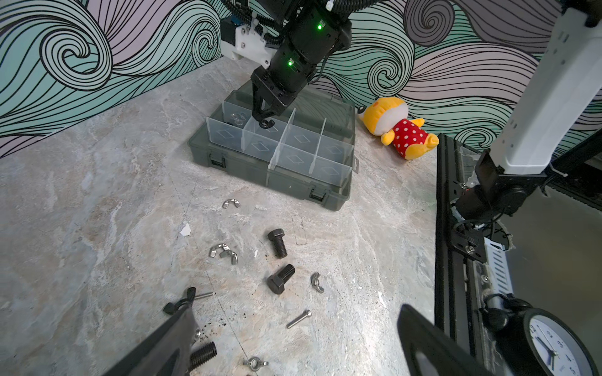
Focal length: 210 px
To line the gripper up with the thin screw seen at <306, 315>, it should move 12 mm to the right and 182 mm down.
The side of the gripper that the black bolt seen at <277, 279> is on is the left.
For the fingertips to be even with the thin screw seen at <306, 315>, the arm must advance 123 mm.
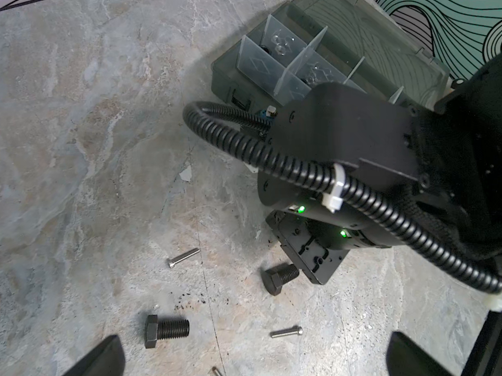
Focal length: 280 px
The side of the gripper that the black bolt seen at <173, 328> is on is the left.
For the fingertips to be even with the black bolt seen at <173, 328>, the arm must advance 117 mm.
